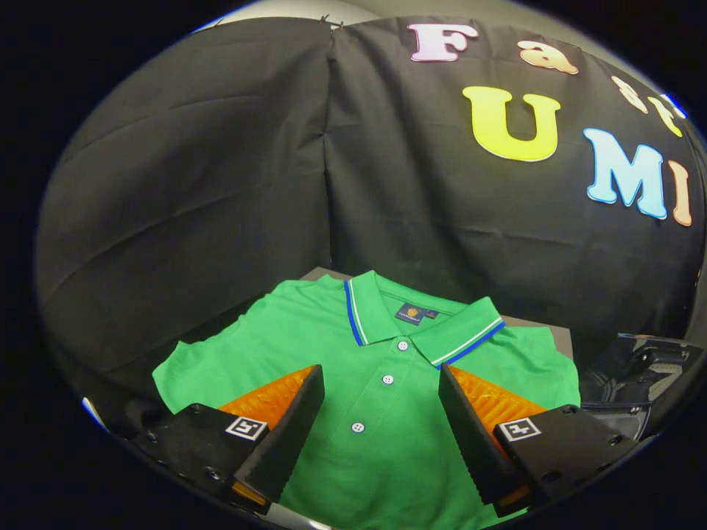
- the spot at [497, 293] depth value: 30.3 in
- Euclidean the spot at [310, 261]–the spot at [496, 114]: 35.1 in
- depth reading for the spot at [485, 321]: 8.1 in
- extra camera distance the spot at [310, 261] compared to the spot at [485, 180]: 8.4 in
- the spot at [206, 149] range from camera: 17.8 in
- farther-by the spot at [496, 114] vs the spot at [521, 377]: 15.4 in
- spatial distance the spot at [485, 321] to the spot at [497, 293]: 27.3 in
